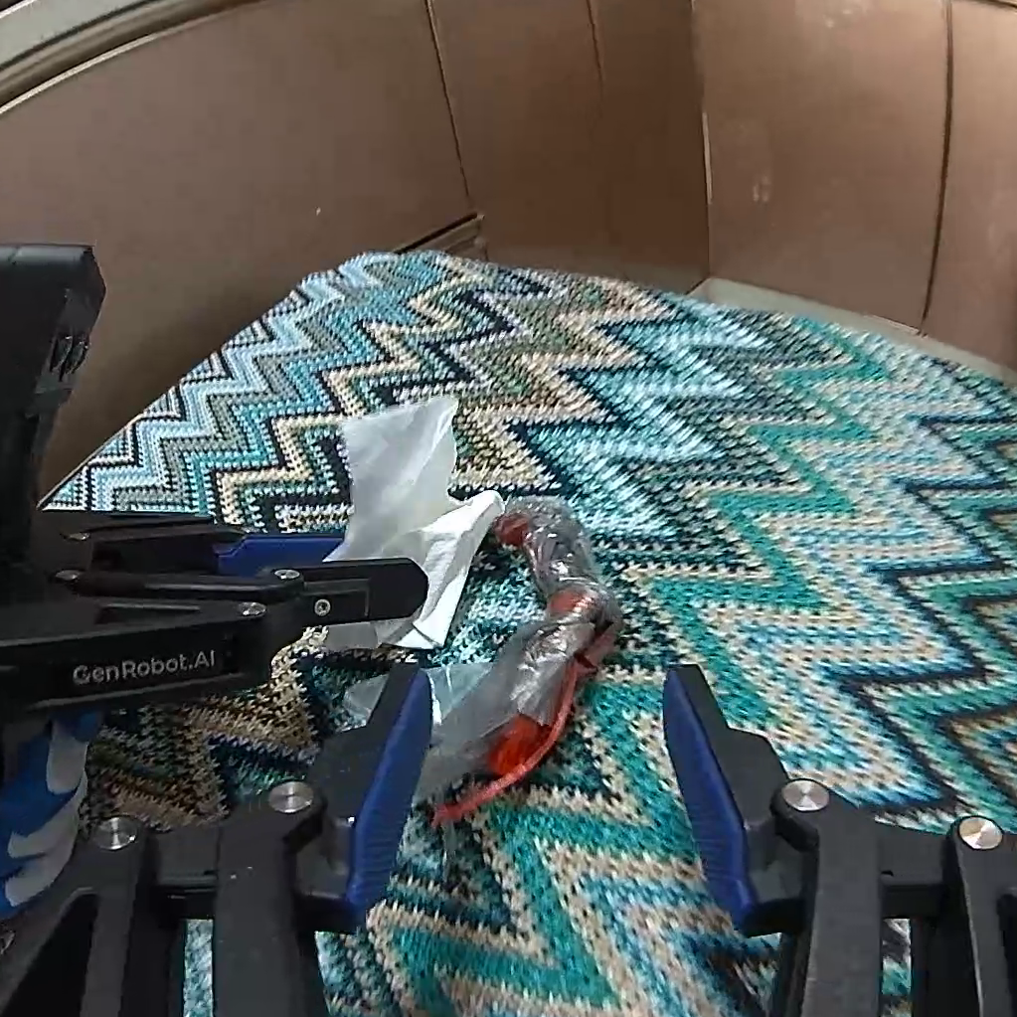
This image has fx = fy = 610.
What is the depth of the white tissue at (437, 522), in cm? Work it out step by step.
Real size ≈ 4.3 cm
Edge pixels: (349, 521), (490, 524)
Size in the image = √((490 − 349)² + (524 − 521)²) = 141 px
Depth = focal length × real size ÷ size in the image = 610 × 4.3 ÷ 141 = 18.6 cm
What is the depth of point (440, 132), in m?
0.546
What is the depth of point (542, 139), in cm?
65.9
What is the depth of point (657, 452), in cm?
23.2
